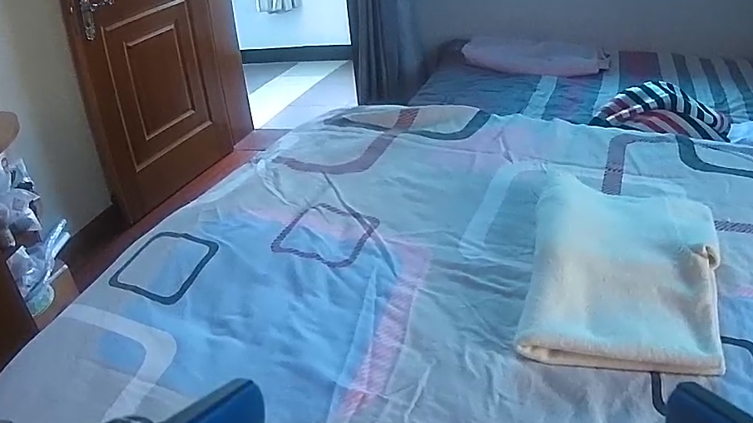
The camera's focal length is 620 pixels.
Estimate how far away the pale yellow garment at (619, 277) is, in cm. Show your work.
Real size ≈ 17.6 cm
Edge pixels: (533, 263), (717, 294)
Size in pixels = √((717 − 533)² + (294 − 263)²) = 187 px
Distance = focal length × real size ÷ size in pixels = 620 × 17.6 ÷ 187 = 58.4 cm
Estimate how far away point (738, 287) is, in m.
0.597
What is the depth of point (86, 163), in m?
2.170
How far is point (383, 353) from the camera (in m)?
0.527
